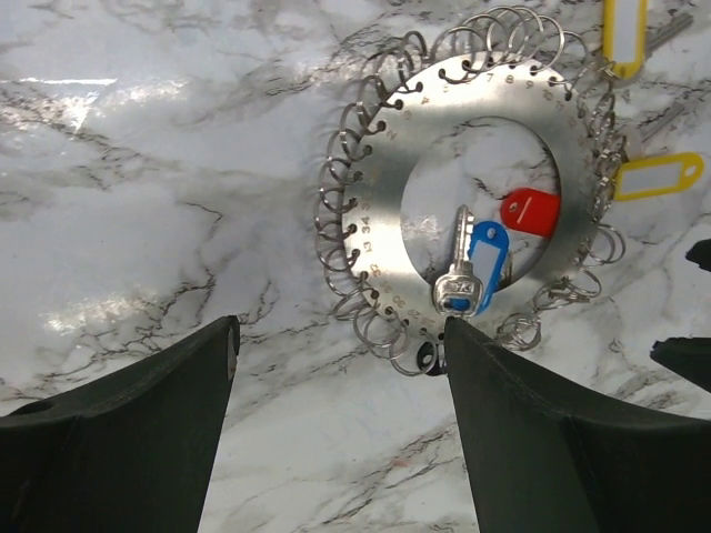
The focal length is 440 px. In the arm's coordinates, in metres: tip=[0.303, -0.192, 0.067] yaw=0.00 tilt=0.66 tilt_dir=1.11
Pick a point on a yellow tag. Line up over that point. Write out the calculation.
Yellow tag: at (664, 174)
Going straight down, the gripper lands at: (306, 282)
Error right in the picture ≈ 0.191 m
Error up in the picture ≈ 0.045 m
Picture right, in the arm's axes = (cos(yaw), sin(yaw)) = (cos(0.00), sin(0.00)) = (1.000, 0.000)
Picture up, in the arm's axes = (-sin(yaw), cos(yaw)) = (0.000, 1.000)
Move = error right · picture right + error up · picture up = 0.191 · (1.000, 0.000) + 0.045 · (0.000, 1.000) = (0.191, 0.045) m
New position = tip + move = (0.303, -0.192) + (0.191, 0.045) = (0.494, -0.147) m
Length of the move = √(0.191² + 0.045²) = 0.196 m
Lined up before moving (within 0.02 m)? 0.196 ≥ 0.02, so no
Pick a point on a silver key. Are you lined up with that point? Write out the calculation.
Silver key: at (458, 291)
Going straight down, the gripper lands at: (306, 282)
Error right in the picture ≈ 0.075 m
Error up in the picture ≈ -0.011 m
Picture right, in the arm's axes = (cos(yaw), sin(yaw)) = (cos(0.00), sin(0.00)) = (1.000, 0.000)
Picture up, in the arm's axes = (-sin(yaw), cos(yaw)) = (0.000, 1.000)
Move = error right · picture right + error up · picture up = 0.075 · (1.000, 0.000) + (-0.011) · (0.000, 1.000) = (0.075, -0.011) m
New position = tip + move = (0.303, -0.192) + (0.075, -0.011) = (0.378, -0.203) m
Length of the move = √(0.075² + (-0.011)²) = 0.076 m
Lined up (within 0.02 m)? 0.076 ≥ 0.02, so no
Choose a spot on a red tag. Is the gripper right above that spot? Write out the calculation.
Red tag: at (529, 210)
Going straight down, the gripper lands at: (306, 282)
Error right in the picture ≈ 0.113 m
Error up in the picture ≈ 0.028 m
Picture right, in the arm's axes = (cos(yaw), sin(yaw)) = (cos(0.00), sin(0.00)) = (1.000, 0.000)
Picture up, in the arm's axes = (-sin(yaw), cos(yaw)) = (0.000, 1.000)
Move = error right · picture right + error up · picture up = 0.113 · (1.000, 0.000) + 0.028 · (0.000, 1.000) = (0.113, 0.028) m
New position = tip + move = (0.303, -0.192) + (0.113, 0.028) = (0.416, -0.164) m
Length of the move = √(0.113² + 0.028²) = 0.116 m
Lined up (within 0.02 m)? 0.116 ≥ 0.02, so no
